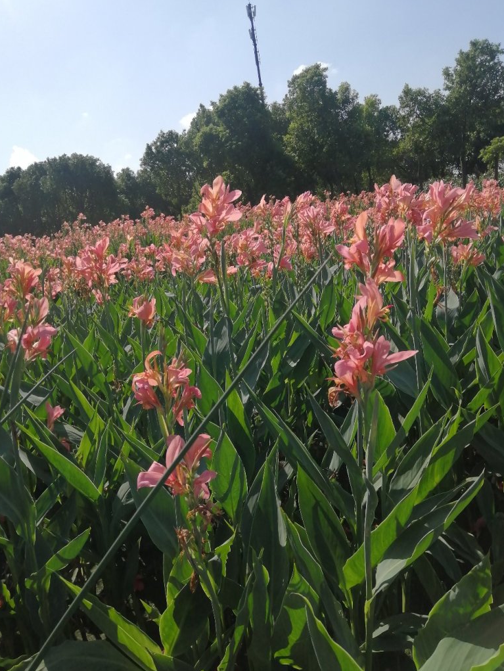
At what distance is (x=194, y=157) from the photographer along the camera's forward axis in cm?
3676

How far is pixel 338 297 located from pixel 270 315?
1.79ft

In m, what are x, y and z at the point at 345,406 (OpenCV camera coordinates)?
(0.40, 0.31, 2.06)

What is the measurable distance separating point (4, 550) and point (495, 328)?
1.61m

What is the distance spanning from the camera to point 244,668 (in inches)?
44.7

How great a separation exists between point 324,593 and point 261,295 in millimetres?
1971

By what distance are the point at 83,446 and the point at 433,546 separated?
3.39ft

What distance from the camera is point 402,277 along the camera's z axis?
115cm

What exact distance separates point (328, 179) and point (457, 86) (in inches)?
731

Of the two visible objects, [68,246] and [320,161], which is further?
[320,161]

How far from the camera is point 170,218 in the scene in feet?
29.7

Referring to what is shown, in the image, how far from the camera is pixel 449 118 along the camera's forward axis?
41290mm

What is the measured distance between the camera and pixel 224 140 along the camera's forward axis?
32.7 m

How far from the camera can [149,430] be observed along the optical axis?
1576 millimetres

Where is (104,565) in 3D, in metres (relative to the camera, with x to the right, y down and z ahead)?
(-0.18, 0.28, 0.59)

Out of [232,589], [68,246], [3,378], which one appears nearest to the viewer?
[232,589]

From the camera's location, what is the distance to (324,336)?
6.83 ft

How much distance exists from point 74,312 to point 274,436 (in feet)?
7.94

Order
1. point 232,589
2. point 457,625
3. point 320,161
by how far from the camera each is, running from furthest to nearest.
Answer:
point 320,161 > point 232,589 > point 457,625

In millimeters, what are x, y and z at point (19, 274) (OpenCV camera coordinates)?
(-695, -183, 1431)

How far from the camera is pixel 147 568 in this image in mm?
1478

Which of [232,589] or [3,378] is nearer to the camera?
[232,589]

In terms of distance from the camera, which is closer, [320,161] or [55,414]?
[55,414]
